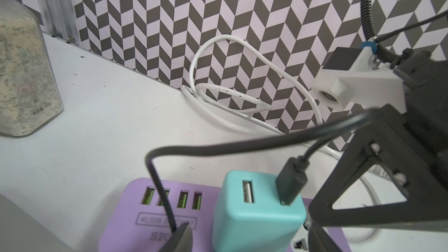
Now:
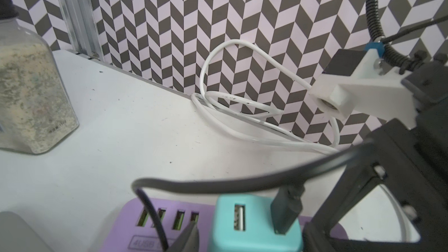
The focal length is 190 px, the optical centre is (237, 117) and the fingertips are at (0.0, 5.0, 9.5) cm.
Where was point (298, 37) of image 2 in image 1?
[287, 37]
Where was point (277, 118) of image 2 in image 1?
[264, 113]
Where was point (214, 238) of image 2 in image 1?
[227, 209]
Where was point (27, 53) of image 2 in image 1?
[16, 25]
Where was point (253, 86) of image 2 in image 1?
[242, 82]
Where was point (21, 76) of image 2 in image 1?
[8, 50]
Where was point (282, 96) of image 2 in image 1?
[269, 93]
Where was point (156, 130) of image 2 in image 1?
[147, 118]
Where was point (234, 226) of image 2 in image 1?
[244, 199]
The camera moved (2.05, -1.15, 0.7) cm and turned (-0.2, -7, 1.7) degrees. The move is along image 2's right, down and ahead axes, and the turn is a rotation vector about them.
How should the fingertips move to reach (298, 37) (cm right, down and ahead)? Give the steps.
In image 1: (287, 37)
Lens distortion: small, but non-square pixels can throw off triangulation
Estimated depth ~ 28.1 cm
Right of the camera ~ 9.0 cm
Down from the camera ~ -11.1 cm
Offset = (right, down, depth) - fingertips = (9.0, -11.1, 28.1) - (0.0, 5.0, 9.5) = (9.0, -16.1, 18.6) cm
Between the fingers? no
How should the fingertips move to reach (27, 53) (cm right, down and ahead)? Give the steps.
In image 1: (16, 25)
Lens distortion: small
With the camera's turn undone = (16, 25) rotated by (0.2, 7, -1.7) degrees = (62, 41)
Disparity in x = 62 - 27 = 35 px
Pixels from centre = 62 - 237 = -175 px
Depth = (focal length * move right - pixels from centre * move ahead) / disparity = (190 * 2.05 - (-175) * 0.7) / 35 = (389.5 - (-122.5)) / 35 = 512 / 35 = 14.6 cm
Right of the camera ~ -16.1 cm
Down from the camera ~ -4.7 cm
Offset = (right, down, depth) - fingertips = (-16.1, -4.7, 14.6) - (0.0, 5.0, 9.5) = (-16.1, -9.7, 5.1) cm
Between the fingers? no
